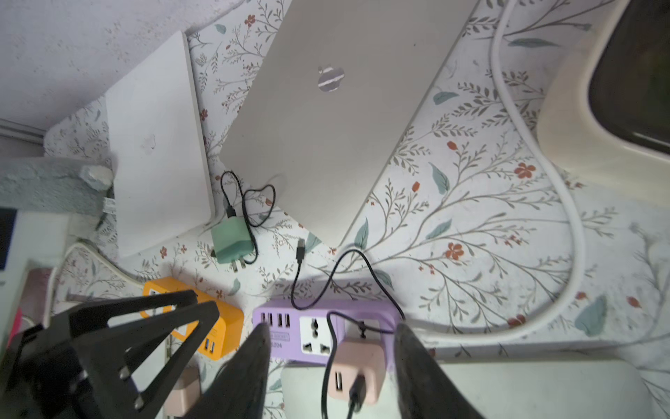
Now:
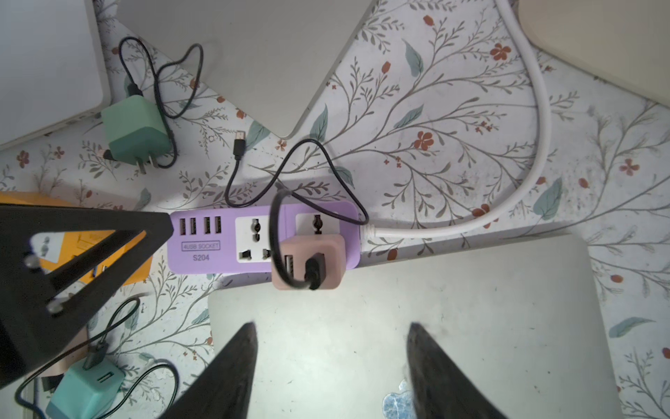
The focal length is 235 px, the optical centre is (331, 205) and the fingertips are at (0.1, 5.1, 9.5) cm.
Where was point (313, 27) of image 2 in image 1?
[354, 160]
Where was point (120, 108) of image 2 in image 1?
[222, 227]
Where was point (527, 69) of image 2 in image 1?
[554, 186]
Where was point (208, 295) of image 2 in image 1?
[281, 368]
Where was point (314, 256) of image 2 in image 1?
[357, 379]
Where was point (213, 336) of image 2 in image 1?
[284, 403]
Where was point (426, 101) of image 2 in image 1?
[454, 215]
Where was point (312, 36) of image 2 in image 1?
[353, 168]
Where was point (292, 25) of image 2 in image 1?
[338, 159]
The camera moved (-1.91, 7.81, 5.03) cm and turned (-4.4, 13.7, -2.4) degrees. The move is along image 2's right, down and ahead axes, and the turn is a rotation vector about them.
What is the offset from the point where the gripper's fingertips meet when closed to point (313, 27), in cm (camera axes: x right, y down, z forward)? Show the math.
Same point in image 1: (354, 160)
Lens distortion: small
Without the rotation = (354, 160) rotated by (4.4, -13.7, 2.4) degrees = (300, 140)
Parallax in y = 140 − 27 = 113 px
Pixels from centre = 140 − 205 = -65 px
Depth = (focal length × move down − pixels from centre × move ahead) ÷ parallax = (235 × 7.81 − (-65) × 5.03) ÷ 113 = (1835.35 − (-326.95)) ÷ 113 = 2162.3 ÷ 113 = 19.1 cm
Right of the camera ≈ -1.5 cm
Down from the camera ≈ -13.5 cm
From the fingertips = (right, down, depth) − fingertips = (-1.5, -13.5, 19.1) − (0.1, 5.1, 9.5) = (-1.6, -18.6, 9.6) cm
Between the fingers? no
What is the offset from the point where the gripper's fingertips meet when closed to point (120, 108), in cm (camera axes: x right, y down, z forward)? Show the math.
Same point in image 1: (222, 227)
Lens distortion: small, but non-square pixels can throw off triangulation
Depth ≈ 21.0 cm
Right of the camera ≈ -19.0 cm
Down from the camera ≈ -8.1 cm
From the fingertips = (right, down, depth) − fingertips = (-19.0, -8.1, 21.0) − (0.1, 5.1, 9.5) = (-19.1, -13.2, 11.5) cm
Between the fingers? no
